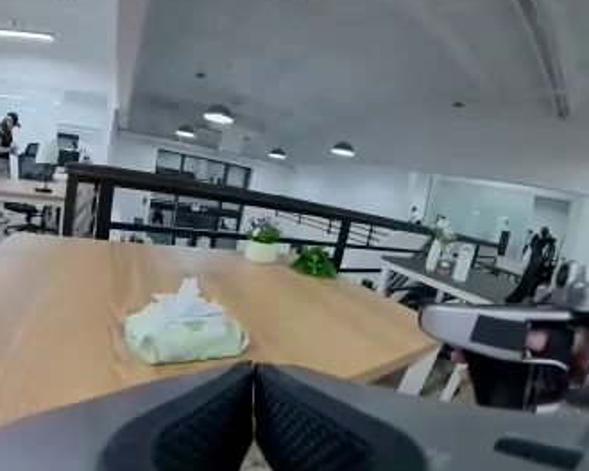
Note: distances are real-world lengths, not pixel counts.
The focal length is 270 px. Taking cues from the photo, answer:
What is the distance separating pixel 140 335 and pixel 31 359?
164mm

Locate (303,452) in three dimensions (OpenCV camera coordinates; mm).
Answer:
(5, 70, 75)

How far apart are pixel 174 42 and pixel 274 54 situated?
1.64 metres

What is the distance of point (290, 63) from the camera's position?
4.13m

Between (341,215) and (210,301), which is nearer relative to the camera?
(210,301)

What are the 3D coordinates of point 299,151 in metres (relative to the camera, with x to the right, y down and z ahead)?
(0.178, -2.288, 7.220)

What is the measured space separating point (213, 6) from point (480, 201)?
6.12 m

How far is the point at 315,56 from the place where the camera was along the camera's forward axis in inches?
152.63

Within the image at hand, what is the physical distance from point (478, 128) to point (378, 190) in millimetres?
2568

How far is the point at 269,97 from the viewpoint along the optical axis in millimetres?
5391

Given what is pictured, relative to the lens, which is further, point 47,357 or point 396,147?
point 396,147

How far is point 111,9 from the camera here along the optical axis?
9.027ft

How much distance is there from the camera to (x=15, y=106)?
9.479 ft

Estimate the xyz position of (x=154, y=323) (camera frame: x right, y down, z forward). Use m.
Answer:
(-0.198, 0.129, 0.348)

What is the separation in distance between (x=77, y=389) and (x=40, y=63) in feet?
18.62

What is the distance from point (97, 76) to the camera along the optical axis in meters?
3.55

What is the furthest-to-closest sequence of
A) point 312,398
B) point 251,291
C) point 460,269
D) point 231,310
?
point 460,269 → point 251,291 → point 231,310 → point 312,398

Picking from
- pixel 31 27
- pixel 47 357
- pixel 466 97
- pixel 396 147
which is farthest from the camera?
pixel 396 147

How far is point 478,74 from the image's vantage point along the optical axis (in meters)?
3.55

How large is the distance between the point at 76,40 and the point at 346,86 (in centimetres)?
477.3

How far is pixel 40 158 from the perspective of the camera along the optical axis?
51.67 inches

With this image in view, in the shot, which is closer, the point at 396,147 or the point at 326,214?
the point at 326,214

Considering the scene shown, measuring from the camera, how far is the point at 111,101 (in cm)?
390.7
